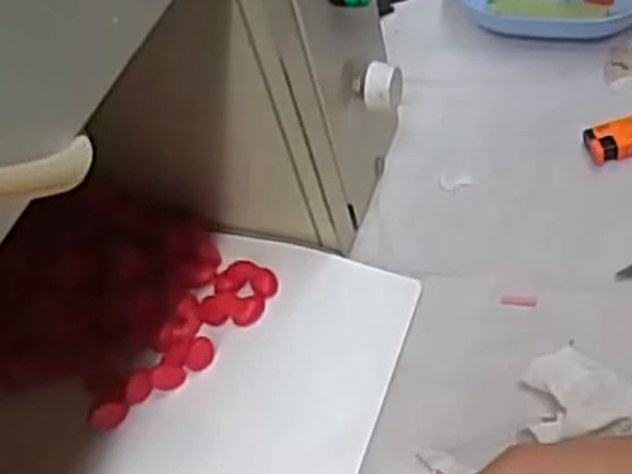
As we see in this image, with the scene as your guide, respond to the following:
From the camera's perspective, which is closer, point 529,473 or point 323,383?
point 529,473

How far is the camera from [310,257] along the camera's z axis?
19.14 inches

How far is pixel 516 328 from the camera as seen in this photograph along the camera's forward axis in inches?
17.85

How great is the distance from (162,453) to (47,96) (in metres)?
0.166

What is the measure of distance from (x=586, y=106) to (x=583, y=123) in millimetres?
15

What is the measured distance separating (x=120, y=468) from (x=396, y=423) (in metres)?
0.124

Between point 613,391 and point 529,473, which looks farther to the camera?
point 613,391

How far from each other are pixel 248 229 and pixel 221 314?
0.191 feet

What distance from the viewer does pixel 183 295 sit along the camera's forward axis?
47.7 cm

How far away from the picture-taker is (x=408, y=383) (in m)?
0.444

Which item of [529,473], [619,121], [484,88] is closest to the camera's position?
[529,473]

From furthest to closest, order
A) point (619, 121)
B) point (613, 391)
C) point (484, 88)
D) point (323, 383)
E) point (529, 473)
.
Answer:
point (484, 88)
point (619, 121)
point (323, 383)
point (613, 391)
point (529, 473)

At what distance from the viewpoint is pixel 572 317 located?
17.58 inches

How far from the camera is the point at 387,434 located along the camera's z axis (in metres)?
0.429

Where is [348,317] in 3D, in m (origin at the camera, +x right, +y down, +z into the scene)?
(0.019, 0.041, 0.468)

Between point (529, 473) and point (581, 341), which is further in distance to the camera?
point (581, 341)

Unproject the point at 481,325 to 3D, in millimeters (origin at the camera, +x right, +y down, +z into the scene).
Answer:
(85, 45, 459)

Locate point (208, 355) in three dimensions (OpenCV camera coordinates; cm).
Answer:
(-4.8, 5.6, 45.3)

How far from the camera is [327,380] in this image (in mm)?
449

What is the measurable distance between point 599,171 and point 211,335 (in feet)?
0.758

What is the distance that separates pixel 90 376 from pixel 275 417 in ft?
0.301

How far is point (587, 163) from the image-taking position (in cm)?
50.8

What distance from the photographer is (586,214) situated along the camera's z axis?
487 mm
